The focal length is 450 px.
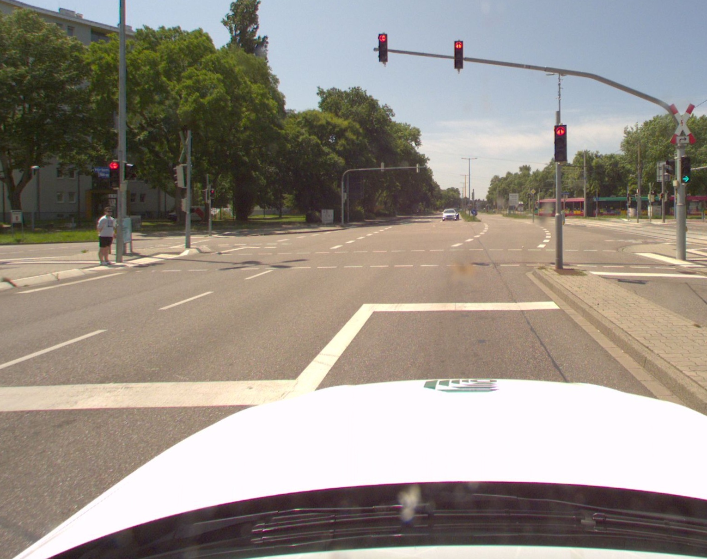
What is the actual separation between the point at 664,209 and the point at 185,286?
234ft

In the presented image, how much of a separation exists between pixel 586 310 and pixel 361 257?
9366mm

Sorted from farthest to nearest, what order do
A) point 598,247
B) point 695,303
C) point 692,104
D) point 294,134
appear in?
point 294,134
point 598,247
point 692,104
point 695,303

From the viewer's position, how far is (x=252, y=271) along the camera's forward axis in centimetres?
1239

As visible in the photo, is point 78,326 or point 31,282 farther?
point 31,282

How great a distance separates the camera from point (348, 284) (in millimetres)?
9467

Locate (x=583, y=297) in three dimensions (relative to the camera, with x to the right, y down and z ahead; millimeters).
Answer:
(3494, 328, 6382)

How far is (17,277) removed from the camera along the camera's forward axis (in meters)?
12.6

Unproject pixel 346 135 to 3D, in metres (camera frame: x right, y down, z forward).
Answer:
(-0.64, -14.38, 45.13)

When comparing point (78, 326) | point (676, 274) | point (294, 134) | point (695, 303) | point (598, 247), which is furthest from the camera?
point (294, 134)

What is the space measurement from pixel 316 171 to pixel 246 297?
116ft

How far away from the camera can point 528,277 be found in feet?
30.0

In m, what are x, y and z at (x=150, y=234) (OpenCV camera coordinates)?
(-13.92, -3.43, 35.91)

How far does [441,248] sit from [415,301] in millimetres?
9491

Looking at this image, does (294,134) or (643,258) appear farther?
(294,134)

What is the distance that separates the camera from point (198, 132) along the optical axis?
134 ft

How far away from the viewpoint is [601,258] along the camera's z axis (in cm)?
1244

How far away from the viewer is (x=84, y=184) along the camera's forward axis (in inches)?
2311

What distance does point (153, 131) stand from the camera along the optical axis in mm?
41060

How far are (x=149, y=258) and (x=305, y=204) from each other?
31.2 m

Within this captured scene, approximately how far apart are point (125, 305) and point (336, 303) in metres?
3.65

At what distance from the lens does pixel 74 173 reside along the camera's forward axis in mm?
58023

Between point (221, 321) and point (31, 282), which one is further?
point (31, 282)
